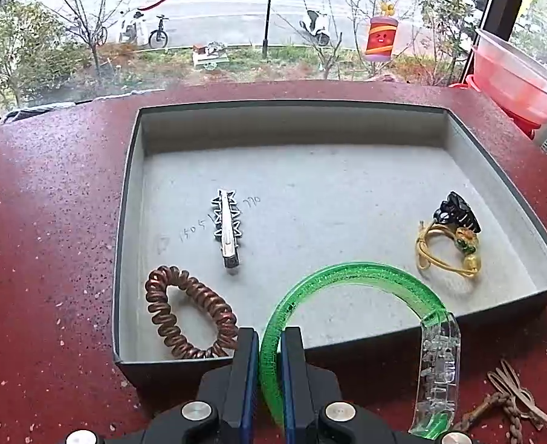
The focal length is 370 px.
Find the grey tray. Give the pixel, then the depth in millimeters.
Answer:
[297,113], 310 millimeters

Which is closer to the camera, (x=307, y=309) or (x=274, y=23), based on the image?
(x=307, y=309)

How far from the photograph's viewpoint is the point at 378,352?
0.183 m

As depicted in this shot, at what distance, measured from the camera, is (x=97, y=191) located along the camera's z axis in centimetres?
26.3

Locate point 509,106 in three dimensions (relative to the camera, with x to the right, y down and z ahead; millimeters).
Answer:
(691, -351, 903)

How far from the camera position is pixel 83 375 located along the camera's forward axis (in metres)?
0.169

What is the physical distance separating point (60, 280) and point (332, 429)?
0.200 meters

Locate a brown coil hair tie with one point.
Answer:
[189,313]

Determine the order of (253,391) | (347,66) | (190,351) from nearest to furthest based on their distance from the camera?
1. (253,391)
2. (190,351)
3. (347,66)

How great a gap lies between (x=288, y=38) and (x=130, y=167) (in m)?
0.960

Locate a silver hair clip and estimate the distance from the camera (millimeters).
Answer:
(227, 228), 233 millimeters

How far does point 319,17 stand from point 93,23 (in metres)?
0.659

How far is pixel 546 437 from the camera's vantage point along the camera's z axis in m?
0.158

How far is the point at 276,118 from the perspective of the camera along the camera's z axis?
0.308 m

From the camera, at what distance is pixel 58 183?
265mm

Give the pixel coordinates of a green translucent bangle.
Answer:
(358, 273)

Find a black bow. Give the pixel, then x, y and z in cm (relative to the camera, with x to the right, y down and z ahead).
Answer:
(456,212), at (13.7, -0.8, 25.6)

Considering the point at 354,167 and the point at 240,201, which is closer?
the point at 240,201

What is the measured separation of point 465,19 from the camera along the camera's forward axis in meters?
1.053

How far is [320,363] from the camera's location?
176mm

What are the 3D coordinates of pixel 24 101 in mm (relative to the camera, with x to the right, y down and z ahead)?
(-798, -400, 965)

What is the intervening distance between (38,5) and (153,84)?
449 mm
